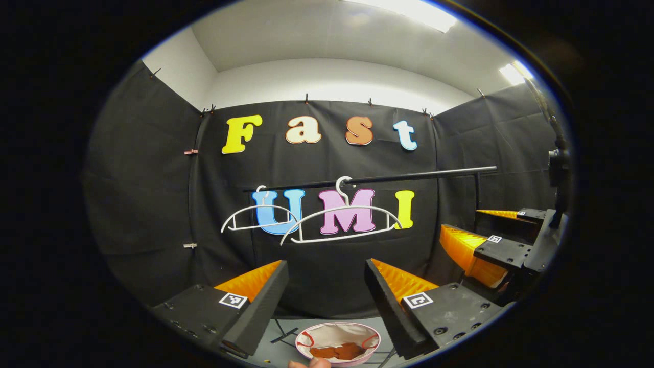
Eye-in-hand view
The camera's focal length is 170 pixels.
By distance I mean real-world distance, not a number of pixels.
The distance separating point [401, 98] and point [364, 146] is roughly 88cm.
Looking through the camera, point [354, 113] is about 113cm away.
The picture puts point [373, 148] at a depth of 109cm.
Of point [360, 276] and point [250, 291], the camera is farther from point [360, 276].
